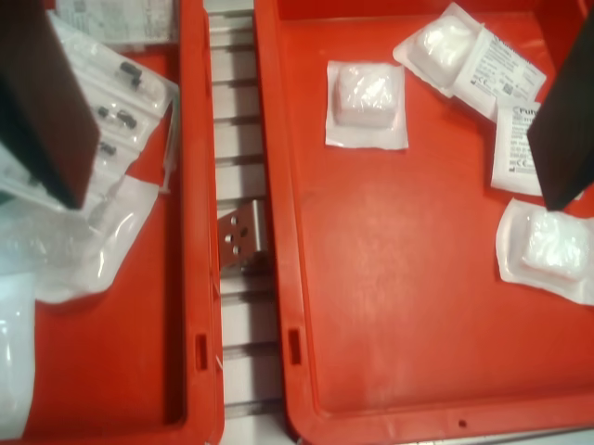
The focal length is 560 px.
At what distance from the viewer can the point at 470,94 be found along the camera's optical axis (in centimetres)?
47.7

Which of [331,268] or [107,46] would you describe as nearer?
[331,268]

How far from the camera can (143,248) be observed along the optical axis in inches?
17.32

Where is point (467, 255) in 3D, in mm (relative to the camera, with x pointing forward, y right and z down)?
(449, 134, 31)

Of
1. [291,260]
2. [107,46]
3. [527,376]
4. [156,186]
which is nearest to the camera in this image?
[291,260]

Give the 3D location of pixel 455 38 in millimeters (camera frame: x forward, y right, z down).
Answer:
(498, 138, -156)

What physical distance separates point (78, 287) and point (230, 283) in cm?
11.0

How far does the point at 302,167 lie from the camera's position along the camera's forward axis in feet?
1.561

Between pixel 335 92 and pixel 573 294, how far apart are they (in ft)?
0.829

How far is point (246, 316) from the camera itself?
425 mm

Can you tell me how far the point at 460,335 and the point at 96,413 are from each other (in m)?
0.265

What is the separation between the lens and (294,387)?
33.1 centimetres

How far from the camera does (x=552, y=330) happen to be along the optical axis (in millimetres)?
427

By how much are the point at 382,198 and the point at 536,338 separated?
15.6 cm

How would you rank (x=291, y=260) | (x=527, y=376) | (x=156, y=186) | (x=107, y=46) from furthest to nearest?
(x=107, y=46), (x=156, y=186), (x=527, y=376), (x=291, y=260)

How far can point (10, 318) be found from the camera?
40.1 centimetres

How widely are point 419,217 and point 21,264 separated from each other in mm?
305

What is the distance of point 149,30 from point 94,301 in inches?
9.64

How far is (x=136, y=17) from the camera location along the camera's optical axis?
503mm

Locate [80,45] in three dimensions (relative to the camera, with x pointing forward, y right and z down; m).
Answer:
(0.484, -0.184, -0.145)

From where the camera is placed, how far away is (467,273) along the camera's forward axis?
17.41 inches

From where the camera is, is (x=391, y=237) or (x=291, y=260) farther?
(x=391, y=237)
